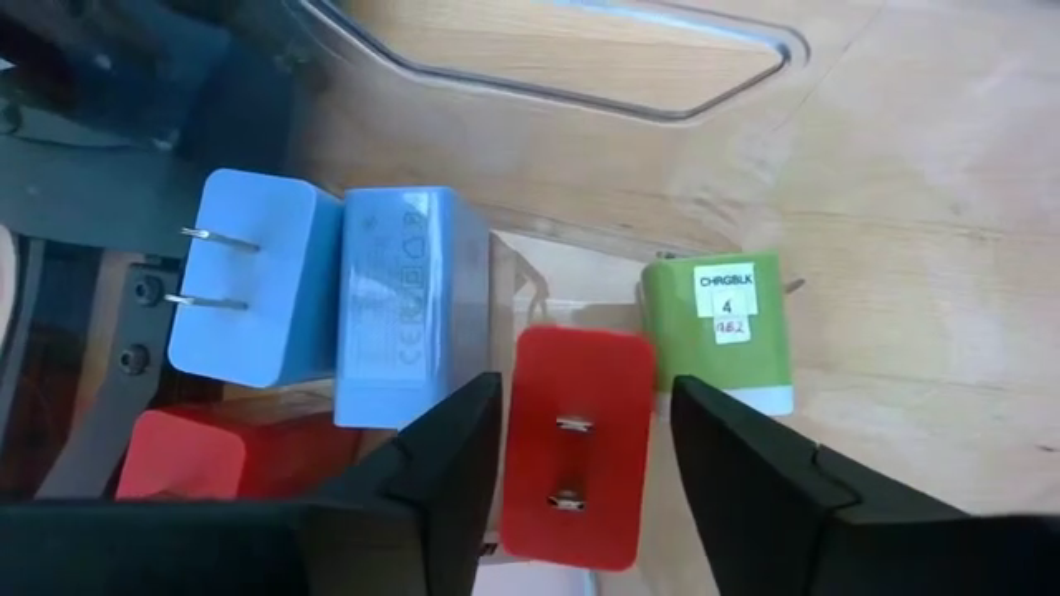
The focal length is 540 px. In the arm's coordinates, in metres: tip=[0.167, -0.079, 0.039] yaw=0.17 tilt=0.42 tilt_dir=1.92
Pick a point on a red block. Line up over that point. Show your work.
Red block: pixel (583, 383)
Going straight down, the gripper lands at: (584, 397)
Gap right in the picture ≈ 0.000 m
Gap up in the picture ≈ 0.003 m
Picture right, in the arm's axes = (cos(yaw), sin(yaw)) = (cos(0.17), sin(0.17)) = (0.986, 0.169)
Picture up, in the arm's axes = (-sin(yaw), cos(yaw)) = (-0.169, 0.986)
Move = gap right * picture right + gap up * picture up = 0.000 * (0.986, 0.169) + 0.003 * (-0.169, 0.986) = (-0.001, 0.003) m
Target = tip + move = (0.167, -0.079) + (-0.001, 0.003) = (0.166, -0.076) m
Length of the move = sqrt((-0.001)^2 + 0.003^2) = 0.003 m
Lined up to begin with (within 0.02 m)? 0.003 < 0.02, so yes
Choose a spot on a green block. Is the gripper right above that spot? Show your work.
Green block: pixel (716, 323)
Going straight down, the gripper lands at: (584, 397)
Gap right in the picture ≈ 0.031 m
Gap up in the picture ≈ 0.016 m
Picture right, in the arm's axes = (cos(yaw), sin(yaw)) = (cos(0.17), sin(0.17)) = (0.986, 0.169)
Picture up, in the arm's axes = (-sin(yaw), cos(yaw)) = (-0.169, 0.986)
Move = gap right * picture right + gap up * picture up = 0.031 * (0.986, 0.169) + 0.016 * (-0.169, 0.986) = (0.028, 0.021) m
Target = tip + move = (0.167, -0.079) + (0.028, 0.021) = (0.195, -0.058) m
Length of the move = sqrt(0.028^2 + 0.021^2) = 0.035 m
Lined up (within 0.02 m)? 0.035 >= 0.02, so no
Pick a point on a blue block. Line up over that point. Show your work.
Blue block: pixel (414, 305)
Going straight down, the gripper lands at: (584, 397)
Gap right in the picture ≈ -0.037 m
Gap up in the picture ≈ 0.020 m
Picture right, in the arm's axes = (cos(yaw), sin(yaw)) = (cos(0.17), sin(0.17)) = (0.986, 0.169)
Picture up, in the arm's axes = (-sin(yaw), cos(yaw)) = (-0.169, 0.986)
Move = gap right * picture right + gap up * picture up = -0.037 * (0.986, 0.169) + 0.020 * (-0.169, 0.986) = (-0.040, 0.013) m
Target = tip + move = (0.167, -0.079) + (-0.040, 0.013) = (0.127, -0.066) m
Length of the move = sqrt((-0.040)^2 + 0.013^2) = 0.042 m
Lined up to begin with (within 0.02 m)? 0.042 >= 0.02, so no
